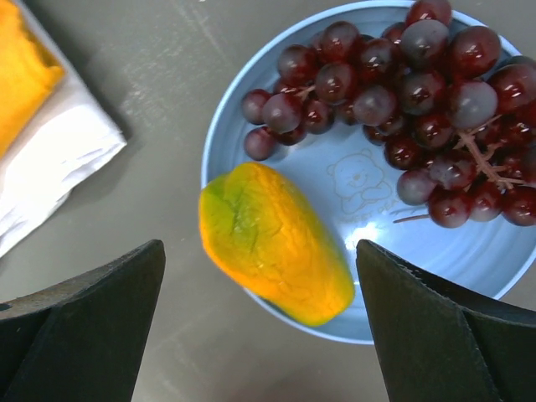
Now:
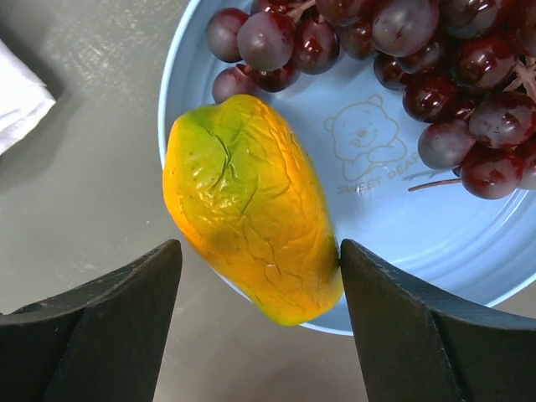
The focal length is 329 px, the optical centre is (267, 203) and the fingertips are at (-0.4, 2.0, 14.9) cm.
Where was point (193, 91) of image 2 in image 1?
[229, 142]
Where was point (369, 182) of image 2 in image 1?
[363, 215]
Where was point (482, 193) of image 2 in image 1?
[443, 223]
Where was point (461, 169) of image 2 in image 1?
[428, 205]
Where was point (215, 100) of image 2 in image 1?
[245, 151]
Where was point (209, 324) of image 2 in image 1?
[225, 331]
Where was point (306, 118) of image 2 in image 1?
[313, 165]
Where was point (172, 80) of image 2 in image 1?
[214, 136]
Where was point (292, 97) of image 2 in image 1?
[302, 149]
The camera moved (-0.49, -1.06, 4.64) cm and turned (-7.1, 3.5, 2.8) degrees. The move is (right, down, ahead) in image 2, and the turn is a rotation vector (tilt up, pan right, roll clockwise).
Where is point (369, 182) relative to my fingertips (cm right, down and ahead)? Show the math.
Same point in image 1: (363, 215)
Lens distortion: small
Without the rotation = (363, 215) rotated by (7.1, -3.5, -2.8) degrees = (341, 170)
Parallax in x = 341 - 369 = -28 px
Pixels from centre = 341 - 267 = 74 px
Depth = (focal length · move right - pixels from centre · move ahead) / parallax = (329 · (-0.49) - 74 · 4.64) / (-28) = (-161.21 - 343.36) / (-28) = -504.57 / (-28) = 18.0 cm
Right of the camera = (x - centre x) · depth / focal length = (369 - 267) · 18.0 / 329 = 5.6 cm
Down from the camera = (y - centre y) · depth / focal length = (182 - 203) · 18.0 / 329 = -1.1 cm
Offset = (right, down, depth) - fingertips = (5.6, -1.1, 18.0) - (-0.4, 2.0, 14.9) = (6.0, -3.1, 3.1) cm
Between the fingers? no
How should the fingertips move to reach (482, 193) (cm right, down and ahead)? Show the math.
Same point in image 1: (443, 223)
Lens distortion: small
Without the rotation = (443, 223) rotated by (7.1, -3.5, -2.8) degrees = (418, 174)
Parallax in x = 418 - 482 = -64 px
Pixels from centre = 418 - 267 = 151 px
Depth = (focal length · move right - pixels from centre · move ahead) / parallax = (329 · (-0.49) - 151 · 4.64) / (-64) = (-161.21 - 700.64) / (-64) = -861.85 / (-64) = 13.5 cm
Right of the camera = (x - centre x) · depth / focal length = (482 - 267) · 13.5 / 329 = 8.8 cm
Down from the camera = (y - centre y) · depth / focal length = (193 - 203) · 13.5 / 329 = -0.4 cm
Offset = (right, down, depth) - fingertips = (8.8, -0.4, 13.5) - (-0.4, 2.0, 14.9) = (9.2, -2.4, -1.4) cm
Between the fingers? no
